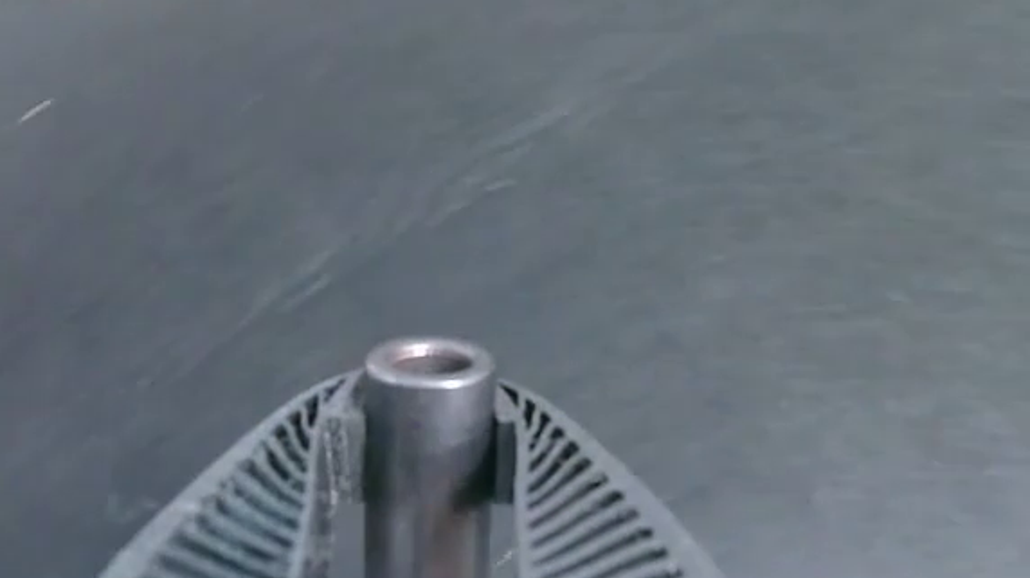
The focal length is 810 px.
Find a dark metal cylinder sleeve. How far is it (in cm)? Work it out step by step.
Location: (422, 472)
Edges: (362, 475), (492, 475)
Size in the image = 492 - 362 = 130 px
Physical size ≈ 2.0 cm
Distance = focal length × physical size / size in the image = 810 × 2.0 / 130 = 12.5 cm
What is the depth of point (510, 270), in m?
0.28
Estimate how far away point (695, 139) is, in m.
0.30
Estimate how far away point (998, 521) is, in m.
0.23
